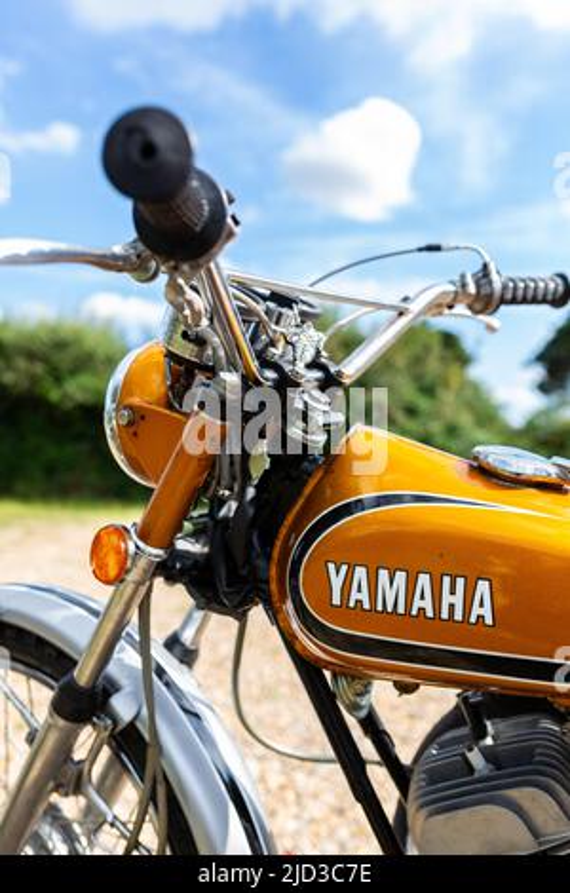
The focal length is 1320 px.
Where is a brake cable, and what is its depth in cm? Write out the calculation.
Pixel: (403, 253)
Edge pixels: (310, 284), (483, 249)
Span in the image = sqrt((483 - 310)^2 + (284 - 249)^2) = 177 px
True span: about 23.0 cm
Distance = focal length * true span / span in the image = 1320 * 23.0 / 177 = 171.5 cm
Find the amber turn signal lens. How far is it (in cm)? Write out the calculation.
Pixel: (111, 553)
Edge pixels: (107, 584), (114, 525)
Span in the image = sqrt((114 - 107)^2 + (584 - 525)^2) = 59 px
True span: about 6.5 cm
Distance = focal length * true span / span in the image = 1320 * 6.5 / 59 = 145.4 cm
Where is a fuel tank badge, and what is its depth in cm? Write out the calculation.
Pixel: (411, 593)
Edge pixels: (329, 582), (493, 605)
Span in the image = sqrt((493 - 329)^2 + (605 - 582)^2) = 166 px
True span: about 17.8 cm
Distance = focal length * true span / span in the image = 1320 * 17.8 / 166 = 141.5 cm
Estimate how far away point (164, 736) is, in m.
1.554
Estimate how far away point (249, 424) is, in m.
1.425
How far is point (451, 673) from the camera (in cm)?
143.0
